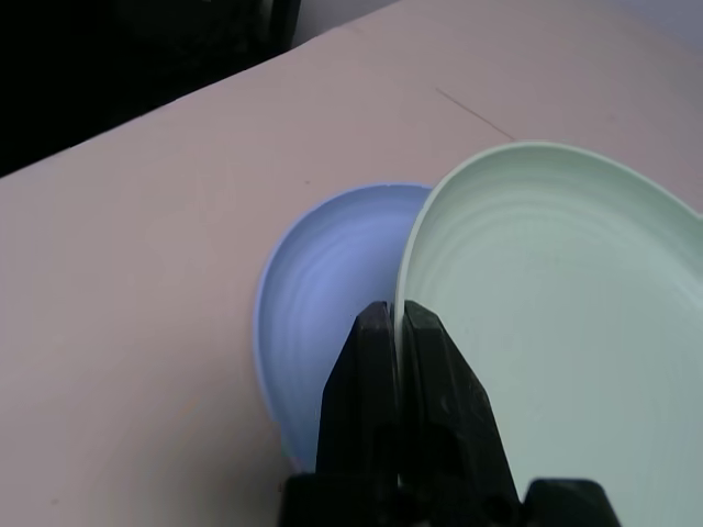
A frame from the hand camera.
Which is nearer to us in this shot, point 12,311 or point 360,101?
(A) point 360,101
(B) point 12,311
Answer: B
Point 676,441 and point 435,165: which is further from the camera?
(A) point 435,165
(B) point 676,441
Answer: A
What's the distance to point 144,270 from the camera position?
(A) 1228 mm
(B) 671 mm
(C) 367 mm
(D) 200 mm
Answer: D
Point 413,51 vs point 555,466: is the first one nearer the camera?
(A) Yes
(B) No
Answer: B
Straight-line distance, point 676,441 to point 144,270?
(A) 225 mm
(B) 110 mm
Answer: A
